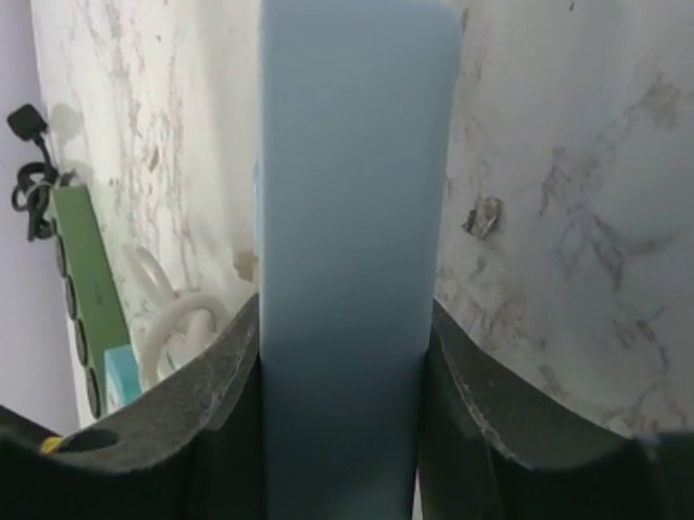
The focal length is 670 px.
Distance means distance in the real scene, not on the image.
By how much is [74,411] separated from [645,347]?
835mm

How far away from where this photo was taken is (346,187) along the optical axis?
0.309 ft

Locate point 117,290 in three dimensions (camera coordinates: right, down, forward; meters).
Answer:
(-0.177, 0.023, 0.522)

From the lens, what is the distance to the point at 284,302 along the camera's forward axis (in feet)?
0.331

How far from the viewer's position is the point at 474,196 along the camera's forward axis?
0.155 m

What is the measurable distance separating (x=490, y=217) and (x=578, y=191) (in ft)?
0.085

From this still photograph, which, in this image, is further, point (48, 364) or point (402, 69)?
point (48, 364)

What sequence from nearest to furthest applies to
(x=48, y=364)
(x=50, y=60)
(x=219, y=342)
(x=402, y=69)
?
(x=402, y=69) → (x=219, y=342) → (x=50, y=60) → (x=48, y=364)

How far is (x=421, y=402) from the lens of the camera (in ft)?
0.328

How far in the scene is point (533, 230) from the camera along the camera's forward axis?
0.141m

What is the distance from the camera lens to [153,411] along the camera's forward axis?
8.6 centimetres

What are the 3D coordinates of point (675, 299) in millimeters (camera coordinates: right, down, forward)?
(56, 7, 115)

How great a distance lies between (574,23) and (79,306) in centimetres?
47.0

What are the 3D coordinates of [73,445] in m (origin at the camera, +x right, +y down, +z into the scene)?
(-0.029, 0.020, 0.072)

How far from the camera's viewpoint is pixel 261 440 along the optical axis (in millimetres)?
93

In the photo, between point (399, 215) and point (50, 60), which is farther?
point (50, 60)

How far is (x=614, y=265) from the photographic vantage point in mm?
125

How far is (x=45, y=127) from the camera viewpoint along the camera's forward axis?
2.547 feet

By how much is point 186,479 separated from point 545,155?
104mm

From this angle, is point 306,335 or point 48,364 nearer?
point 306,335

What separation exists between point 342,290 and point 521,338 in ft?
0.206

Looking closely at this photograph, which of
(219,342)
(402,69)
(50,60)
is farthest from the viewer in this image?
(50,60)

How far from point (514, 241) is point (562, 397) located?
34 millimetres
